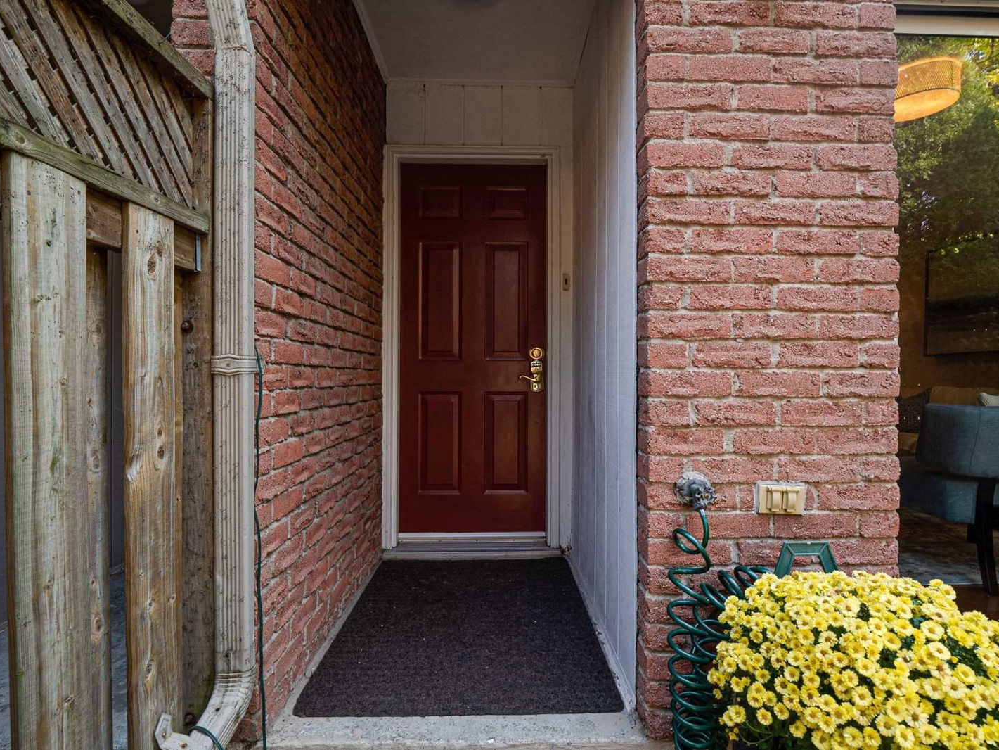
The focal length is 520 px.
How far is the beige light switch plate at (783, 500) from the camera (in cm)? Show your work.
Endpoints: (755, 498), (805, 499)
Actual span ~ 13.5 cm
Apparent span = sqrt((805 - 755)**2 + (499 - 498)**2) = 50 px
Distance from the camera = focal length * actual span / apparent span = 520 * 13.5 / 50 = 140.4 cm
